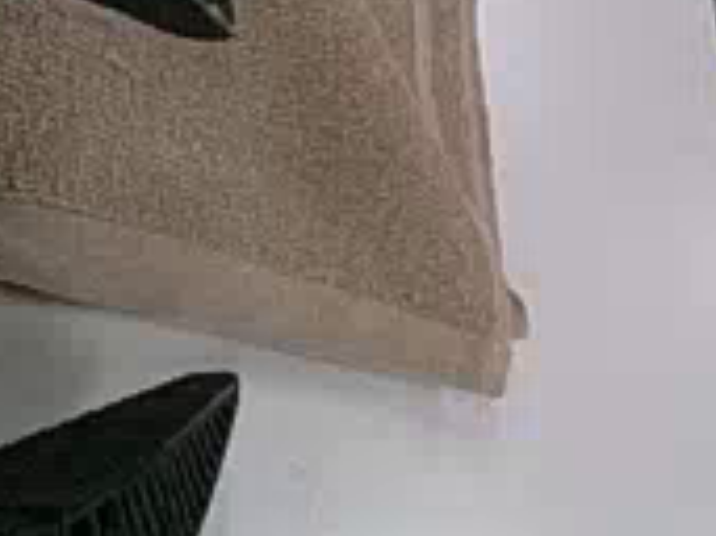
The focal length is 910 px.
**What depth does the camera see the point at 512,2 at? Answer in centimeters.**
34.8 centimeters.

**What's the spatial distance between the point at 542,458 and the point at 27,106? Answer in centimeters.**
17.4 centimeters.

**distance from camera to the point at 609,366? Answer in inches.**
12.4 inches.

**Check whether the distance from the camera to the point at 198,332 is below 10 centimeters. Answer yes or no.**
No.

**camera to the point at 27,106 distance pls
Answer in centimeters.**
20.1 centimeters.

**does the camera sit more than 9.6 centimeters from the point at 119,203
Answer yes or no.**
Yes.

